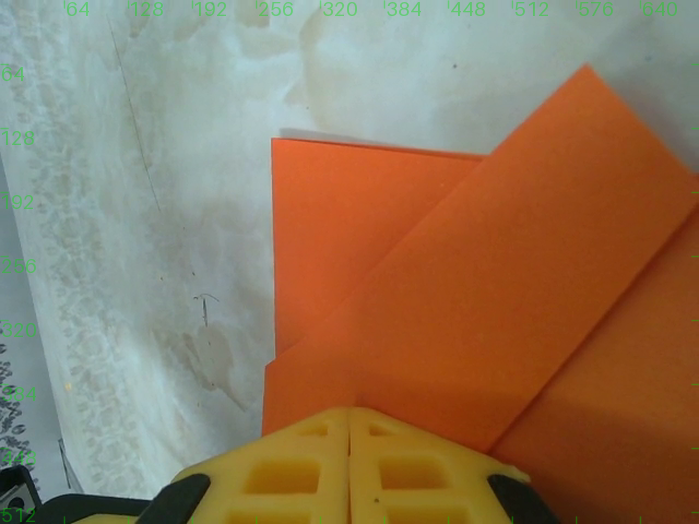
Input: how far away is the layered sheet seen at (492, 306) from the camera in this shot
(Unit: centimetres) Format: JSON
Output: {"value_cm": 7}
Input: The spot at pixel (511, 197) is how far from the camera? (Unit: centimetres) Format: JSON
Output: {"value_cm": 6}
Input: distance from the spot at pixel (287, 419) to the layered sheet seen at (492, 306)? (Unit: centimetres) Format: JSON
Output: {"value_cm": 7}
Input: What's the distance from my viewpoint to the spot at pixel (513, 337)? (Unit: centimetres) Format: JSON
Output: {"value_cm": 6}
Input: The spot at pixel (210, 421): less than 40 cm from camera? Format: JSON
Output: {"value": true}
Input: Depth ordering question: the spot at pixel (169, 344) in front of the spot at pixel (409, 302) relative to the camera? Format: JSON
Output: {"value": false}
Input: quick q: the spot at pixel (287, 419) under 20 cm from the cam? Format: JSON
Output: {"value": true}
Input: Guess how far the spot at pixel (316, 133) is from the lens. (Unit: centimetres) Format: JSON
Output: {"value_cm": 9}
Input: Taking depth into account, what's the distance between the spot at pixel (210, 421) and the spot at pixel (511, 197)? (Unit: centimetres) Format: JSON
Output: {"value_cm": 14}
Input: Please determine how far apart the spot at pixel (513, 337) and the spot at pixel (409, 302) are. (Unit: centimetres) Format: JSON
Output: {"value_cm": 2}
